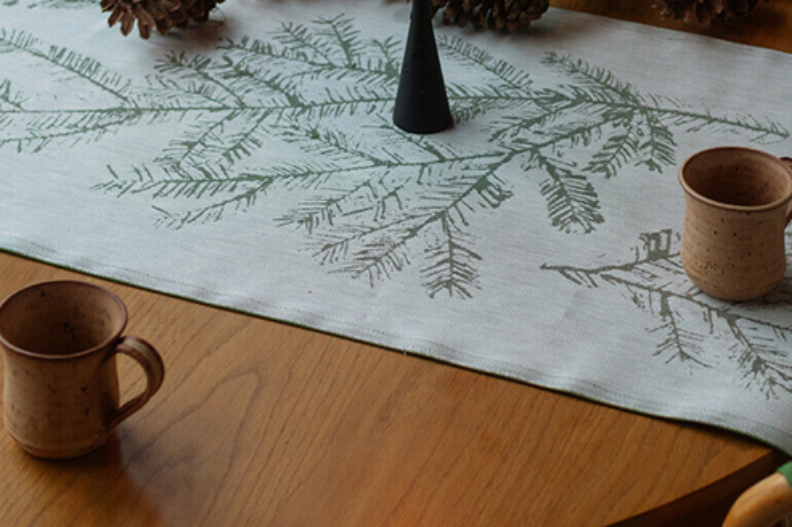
Give me the range from the camera to the ceramic mug seen at (738, 219). (Unit: feet)
4.6
please estimate depth for the black candle holder
(Unit: feet)
5.1
From the camera, how far is pixel (127, 505) in feet?
4.2
I want to know how far pixel (415, 433) is from the camera. (Unit: feet)
4.4
Which lies at a shorter distance from the camera: pixel (617, 516) or pixel (628, 2)?
pixel (617, 516)
How distant is the black candle holder seen at (421, 37) from the ceramic mug seen at (738, 219) in feet?
0.9
